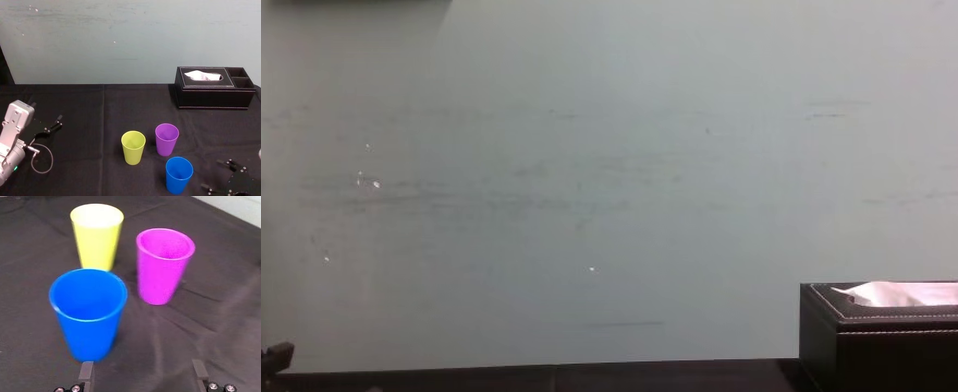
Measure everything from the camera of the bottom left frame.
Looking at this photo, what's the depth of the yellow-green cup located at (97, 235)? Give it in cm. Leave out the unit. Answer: 28.5
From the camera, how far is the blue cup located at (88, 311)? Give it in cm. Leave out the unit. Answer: 26.0
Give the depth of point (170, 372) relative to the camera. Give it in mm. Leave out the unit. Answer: 249
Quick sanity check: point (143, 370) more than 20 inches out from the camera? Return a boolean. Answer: false
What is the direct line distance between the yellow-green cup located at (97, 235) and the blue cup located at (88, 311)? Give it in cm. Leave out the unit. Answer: 9.3
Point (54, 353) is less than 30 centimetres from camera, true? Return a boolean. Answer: true
